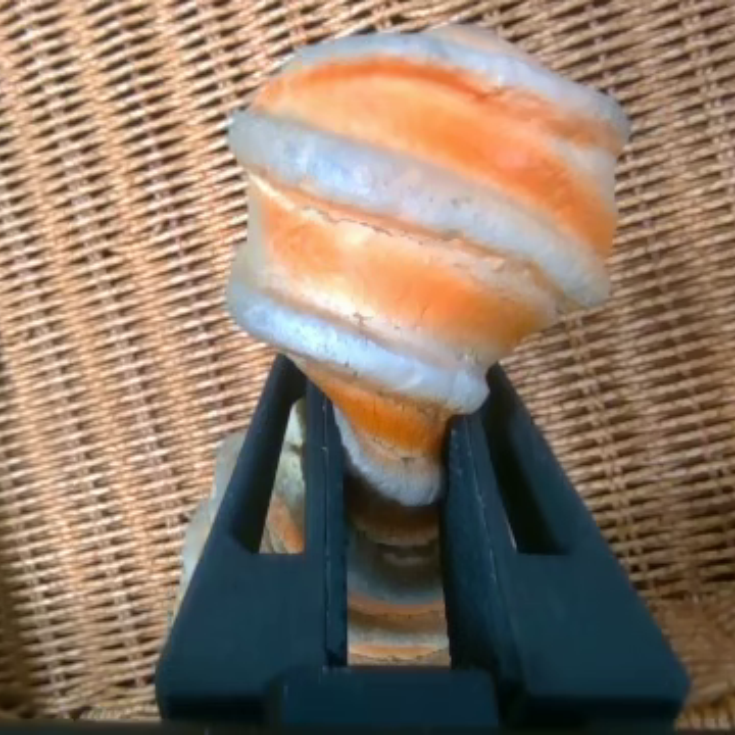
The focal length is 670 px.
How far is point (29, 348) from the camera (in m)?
0.24
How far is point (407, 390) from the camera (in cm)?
8.5
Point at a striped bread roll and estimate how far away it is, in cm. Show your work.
Position in the image: (423, 150)
Edge pixels: (292, 357), (538, 67)
Span in the image = √((538 - 292)² + (357 - 67)²) = 380 px
Physical span ≈ 4.7 cm
Distance = focal length · physical span / span in the image = 670 · 4.7 / 380 = 8.3 cm
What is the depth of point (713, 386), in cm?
20.6
